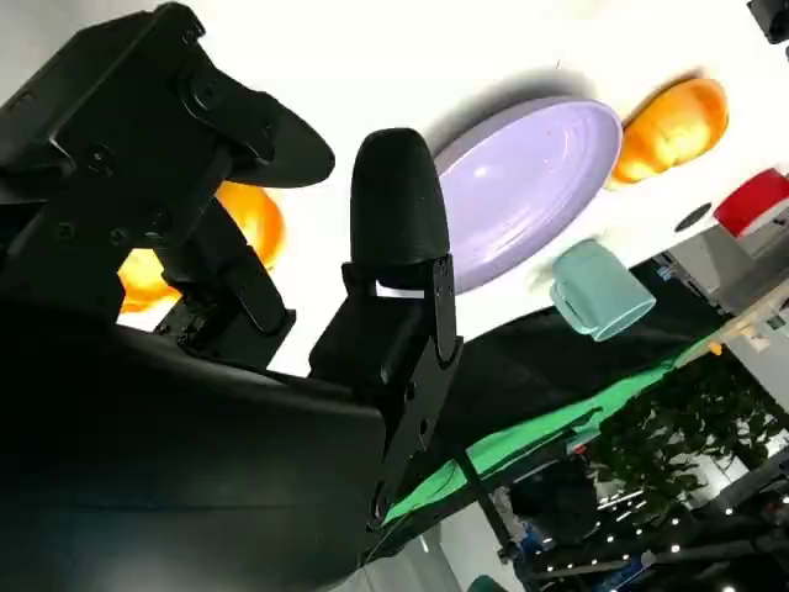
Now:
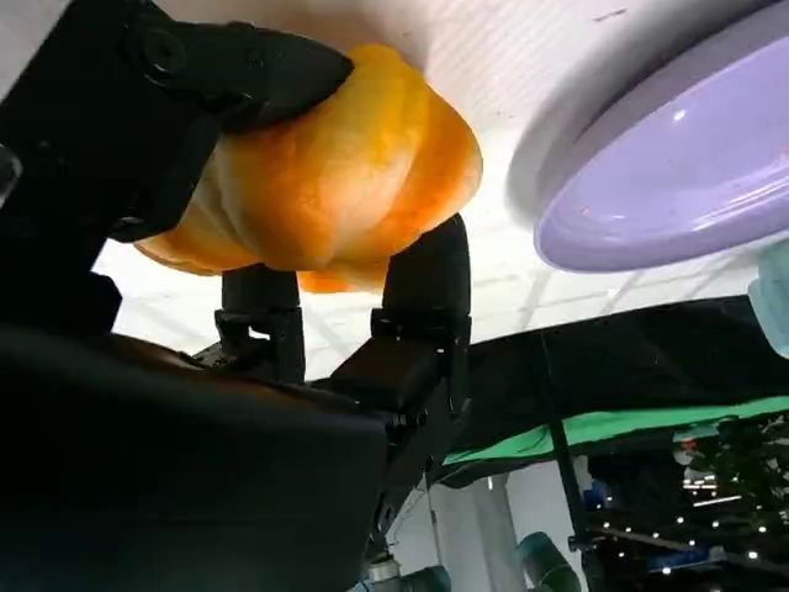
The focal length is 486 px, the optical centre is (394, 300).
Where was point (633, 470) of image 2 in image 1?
[552, 498]
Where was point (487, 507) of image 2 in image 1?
[429, 573]
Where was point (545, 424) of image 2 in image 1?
[452, 458]
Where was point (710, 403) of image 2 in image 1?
[574, 401]
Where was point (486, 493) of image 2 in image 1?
[424, 558]
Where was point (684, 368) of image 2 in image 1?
[547, 377]
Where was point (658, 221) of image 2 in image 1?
[467, 256]
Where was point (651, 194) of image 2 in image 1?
[454, 239]
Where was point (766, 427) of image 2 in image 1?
[644, 424]
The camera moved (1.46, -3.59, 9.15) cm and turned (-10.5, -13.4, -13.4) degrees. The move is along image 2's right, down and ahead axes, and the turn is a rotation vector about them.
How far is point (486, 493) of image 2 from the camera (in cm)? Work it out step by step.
Same point in image 1: (424, 558)
Lens distortion: small
With the camera's turn undone = (424, 558) rotated by (10.5, 13.4, 13.4) degrees = (485, 471)
Parallax in y = 471 - 493 = -22 px
Pixels from centre = 471 - 300 = 171 px
Depth = (focal length · move down - pixels from centre · move ahead) / parallax = (486 · (-3.59) - 171 · 9.15) / (-22) = (-1744.74 - 1564.65) / (-22) = -3309.39 / (-22) = 150.4 cm
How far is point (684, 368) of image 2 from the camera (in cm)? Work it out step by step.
Same point in image 1: (547, 377)
Lens distortion: small
With the camera's turn undone = (547, 377) rotated by (10.5, 13.4, 13.4) degrees = (665, 341)
Parallax in y = 341 - 368 = -27 px
Pixels from centre = 341 - 300 = 41 px
Depth = (focal length · move down - pixels from centre · move ahead) / parallax = (486 · (-3.59) - 41 · 9.15) / (-27) = (-1744.74 - 375.15) / (-27) = -2119.89 / (-27) = 78.5 cm
